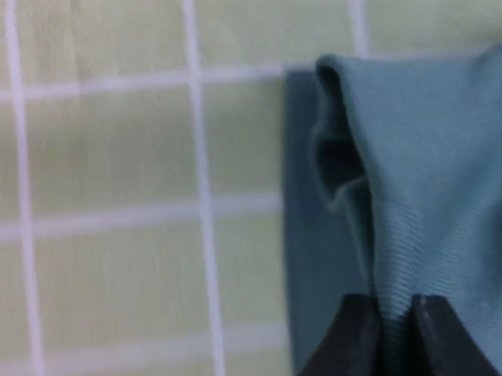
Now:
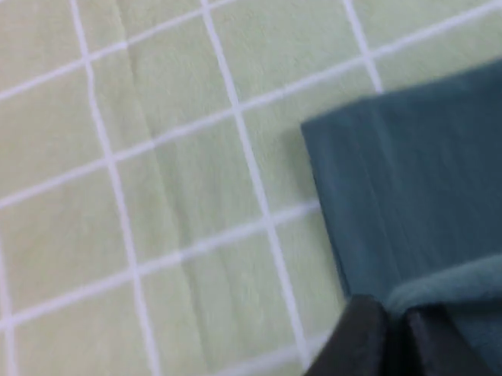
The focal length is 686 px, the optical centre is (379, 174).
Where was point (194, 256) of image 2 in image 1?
[108, 227]
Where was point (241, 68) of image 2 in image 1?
[207, 29]
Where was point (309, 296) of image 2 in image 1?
[237, 303]
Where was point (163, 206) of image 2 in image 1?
[79, 163]
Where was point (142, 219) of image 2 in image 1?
[48, 172]
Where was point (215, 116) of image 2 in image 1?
[165, 78]
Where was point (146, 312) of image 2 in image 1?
[32, 283]
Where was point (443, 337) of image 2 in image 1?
on the gripper
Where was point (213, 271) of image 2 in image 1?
[128, 252]
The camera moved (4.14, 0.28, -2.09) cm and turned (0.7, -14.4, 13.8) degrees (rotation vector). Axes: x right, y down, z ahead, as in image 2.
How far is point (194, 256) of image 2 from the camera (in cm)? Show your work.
Same point in image 1: (108, 227)
Lens distortion: small
Corrected for the turn = (108, 227) rotated by (-0.7, 14.4, -13.8) degrees = (311, 271)
Shift in x = 311 - 194 = 117 px
Pixels from centre = 311 - 379 = -68 px
Depth = (focal length · move right - pixels from centre · move ahead) / shift = (686 · 4.14 - (-68) · (-2.09)) / 117 = (2840.04 - 142.12) / 117 = 2697.92 / 117 = 23.1 cm
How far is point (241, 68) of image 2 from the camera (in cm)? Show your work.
Same point in image 1: (207, 29)
Lens distortion: small
Corrected for the turn = (207, 29) rotated by (-0.7, 14.4, -13.8) degrees = (354, 66)
Shift in x = 354 - 241 = 113 px
Pixels from centre = 354 - 379 = -25 px
Depth = (focal length · move right - pixels from centre · move ahead) / shift = (686 · 4.14 - (-25) · (-2.09)) / 113 = (2840.04 - 52.25) / 113 = 2787.79 / 113 = 24.7 cm
